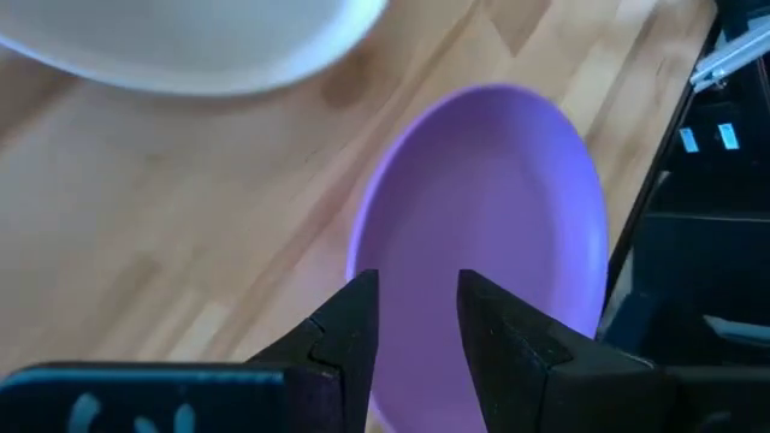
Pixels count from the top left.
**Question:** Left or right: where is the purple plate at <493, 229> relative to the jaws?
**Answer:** Right.

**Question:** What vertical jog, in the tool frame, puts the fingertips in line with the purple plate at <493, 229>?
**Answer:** Down 2.9 centimetres.

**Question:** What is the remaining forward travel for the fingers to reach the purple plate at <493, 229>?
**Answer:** Approximately 12.0 centimetres.

